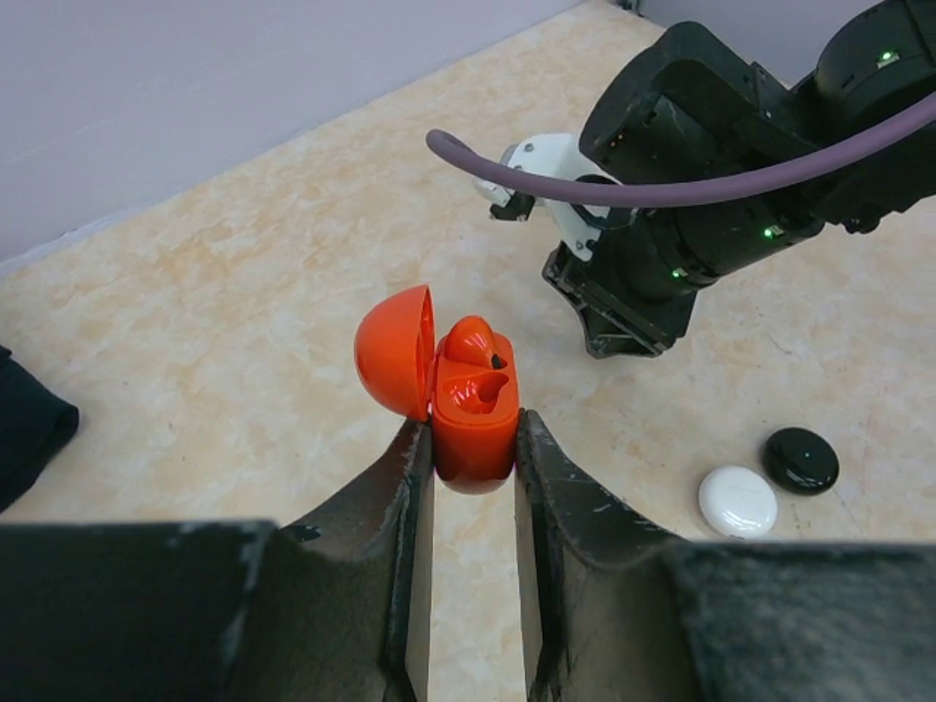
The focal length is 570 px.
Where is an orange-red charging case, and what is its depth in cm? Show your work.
Position in the image: (459, 380)
Edges: (384, 301), (514, 455)
Span in pixels = √((514 − 384)² + (455 − 301)²) = 202 px
Physical span ≈ 4.7 cm
Distance = focal length × physical span / span in pixels = 570 × 4.7 / 202 = 13.3 cm
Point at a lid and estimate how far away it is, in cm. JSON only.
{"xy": [395, 340], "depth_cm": 12.3}
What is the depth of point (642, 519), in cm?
8.2
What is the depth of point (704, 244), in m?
0.296
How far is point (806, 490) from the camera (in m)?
0.382
